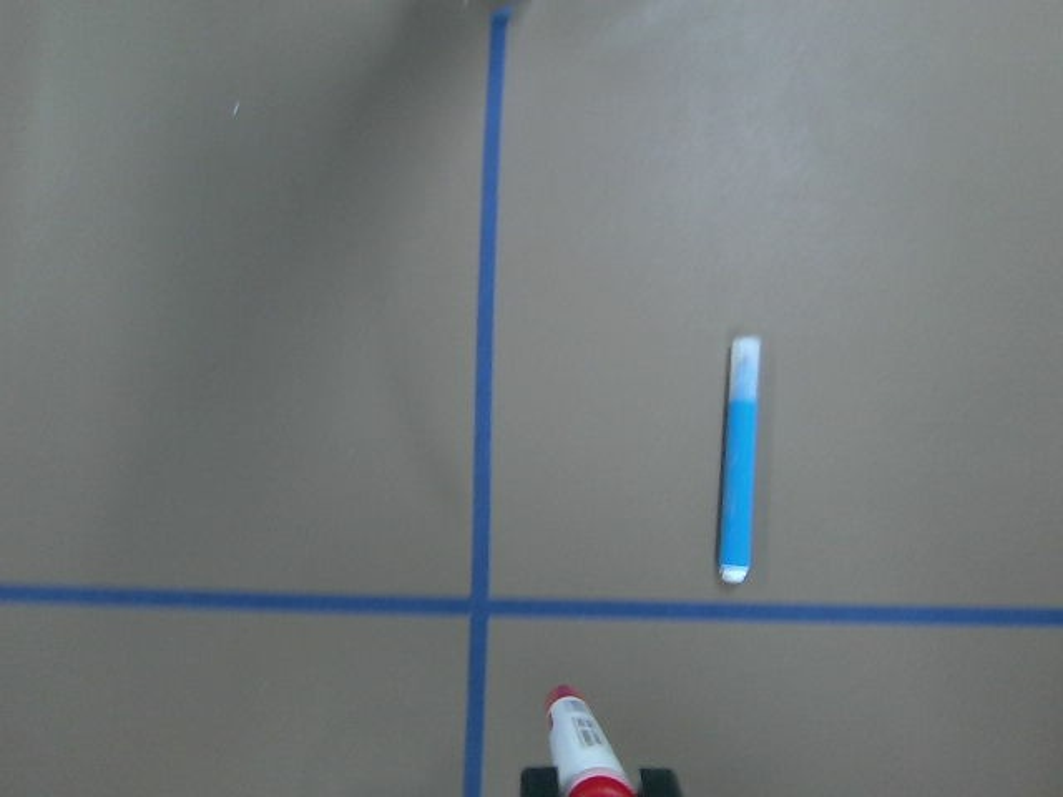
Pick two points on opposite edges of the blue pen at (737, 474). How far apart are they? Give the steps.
Real size ~ 14.0 cm
Opposite edges: (733, 583), (744, 338)
Size in pixels = sqrt((744 - 733)**2 + (583 - 338)**2) = 245 px
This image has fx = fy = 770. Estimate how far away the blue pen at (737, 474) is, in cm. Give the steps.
Distance = focal length * real size / size in pixels = 770 * 14.0 / 245 = 44.0 cm
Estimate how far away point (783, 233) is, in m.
0.477
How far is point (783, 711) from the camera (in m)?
0.411
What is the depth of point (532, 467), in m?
0.442
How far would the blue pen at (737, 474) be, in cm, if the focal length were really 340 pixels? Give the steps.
Distance = focal length * real size / size in pixels = 340 * 14.0 / 245 = 19.4 cm
